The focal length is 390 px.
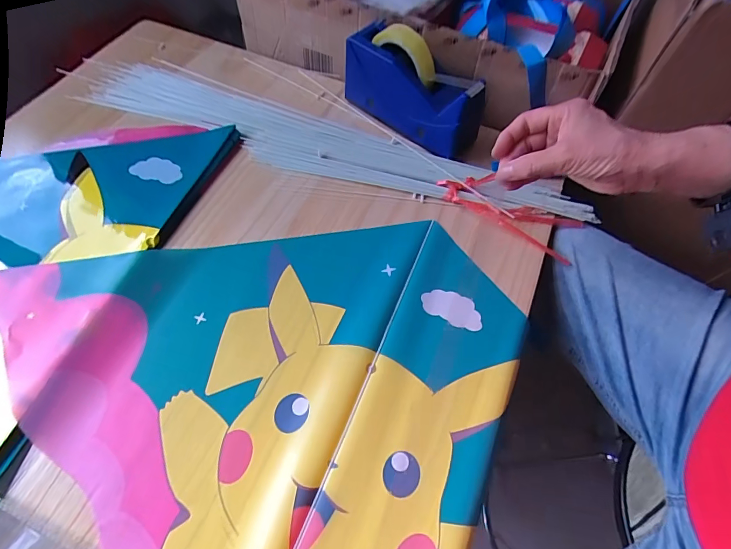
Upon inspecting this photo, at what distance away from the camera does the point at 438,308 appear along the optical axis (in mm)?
445

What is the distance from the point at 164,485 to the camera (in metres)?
0.35

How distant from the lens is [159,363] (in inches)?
16.08

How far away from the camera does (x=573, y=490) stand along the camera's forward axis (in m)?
0.82

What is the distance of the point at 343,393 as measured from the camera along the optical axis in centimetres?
39.7

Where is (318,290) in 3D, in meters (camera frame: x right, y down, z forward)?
(-0.054, 0.018, 0.449)

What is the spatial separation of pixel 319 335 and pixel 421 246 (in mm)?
164

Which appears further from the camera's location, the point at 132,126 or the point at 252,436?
the point at 132,126

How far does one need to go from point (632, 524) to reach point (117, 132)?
0.83m

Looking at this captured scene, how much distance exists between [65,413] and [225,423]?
0.15 metres

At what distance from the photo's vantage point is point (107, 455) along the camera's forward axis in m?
0.36

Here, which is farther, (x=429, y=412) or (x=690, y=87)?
(x=690, y=87)

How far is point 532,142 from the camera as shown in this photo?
37.5cm

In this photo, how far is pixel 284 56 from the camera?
2.383 feet

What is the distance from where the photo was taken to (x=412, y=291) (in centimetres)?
45.4

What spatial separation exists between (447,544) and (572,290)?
317mm

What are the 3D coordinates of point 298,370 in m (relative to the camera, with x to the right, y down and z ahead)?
(-0.070, 0.100, 0.406)

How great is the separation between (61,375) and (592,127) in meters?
0.54

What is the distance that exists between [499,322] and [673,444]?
0.20m

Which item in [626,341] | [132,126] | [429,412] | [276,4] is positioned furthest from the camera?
[276,4]

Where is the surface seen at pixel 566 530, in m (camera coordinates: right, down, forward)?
(0.404, 0.515, 0.787)

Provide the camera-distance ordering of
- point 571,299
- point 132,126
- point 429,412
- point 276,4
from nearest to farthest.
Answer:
point 429,412 → point 571,299 → point 132,126 → point 276,4

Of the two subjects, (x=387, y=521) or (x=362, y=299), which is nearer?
(x=387, y=521)
